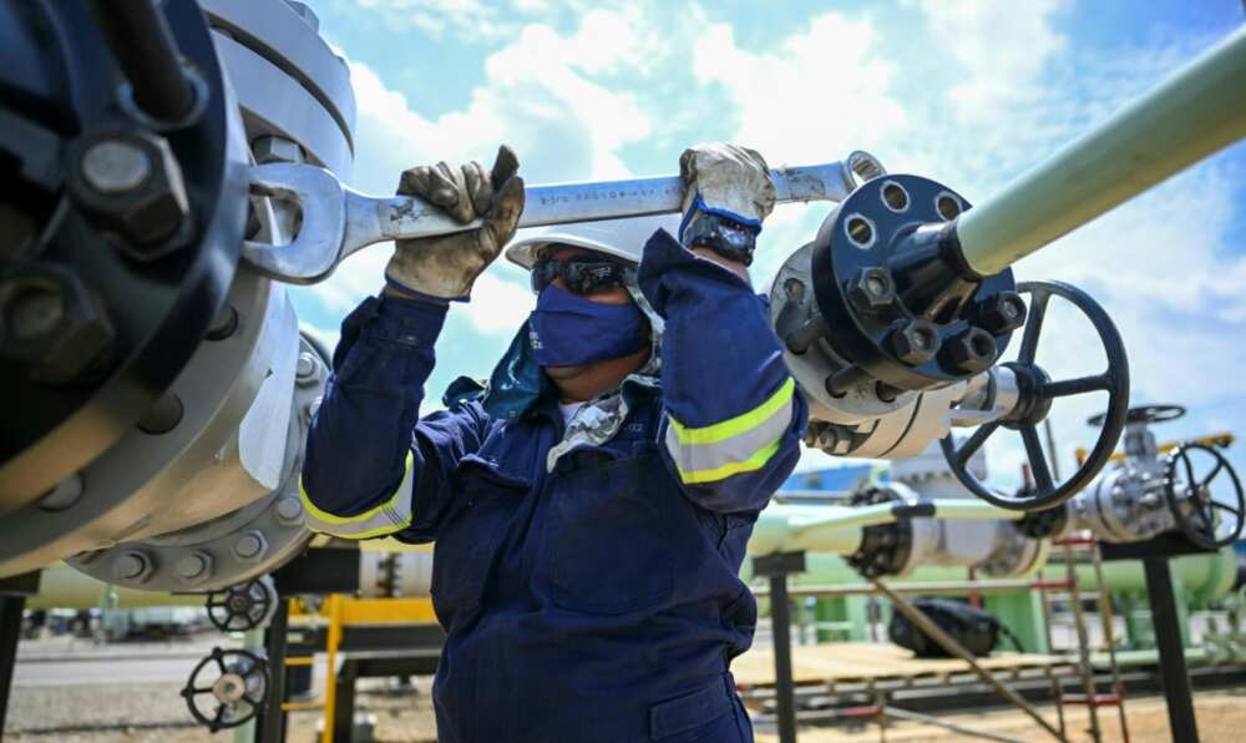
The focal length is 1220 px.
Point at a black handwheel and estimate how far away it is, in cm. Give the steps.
Position in the image: (1043, 399)
Edges: (1008, 509), (1093, 299)
Apparent size = sqrt((1093 - 1008)^2 + (509 - 299)^2) = 227 px
Physical size ≈ 38.8 cm
Depth = focal length * physical size / apparent size = 1220 * 38.8 / 227 = 208.5 cm
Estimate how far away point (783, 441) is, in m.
1.53
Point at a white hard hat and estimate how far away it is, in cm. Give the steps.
Position in the image: (593, 237)
Edges: (506, 248), (678, 227)
Apparent size = sqrt((678 - 506)^2 + (248 - 227)^2) = 173 px
Physical size ≈ 26.9 cm
Depth = focal length * physical size / apparent size = 1220 * 26.9 / 173 = 189.7 cm
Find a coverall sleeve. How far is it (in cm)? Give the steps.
Position in the image: (720, 383)
Edges: (663, 231), (755, 510)
Apparent size = sqrt((755 - 663)^2 + (510 - 231)^2) = 294 px
Physical size ≈ 36.6 cm
Depth = focal length * physical size / apparent size = 1220 * 36.6 / 294 = 151.9 cm
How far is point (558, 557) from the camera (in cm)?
162.6
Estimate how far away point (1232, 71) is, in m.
1.11
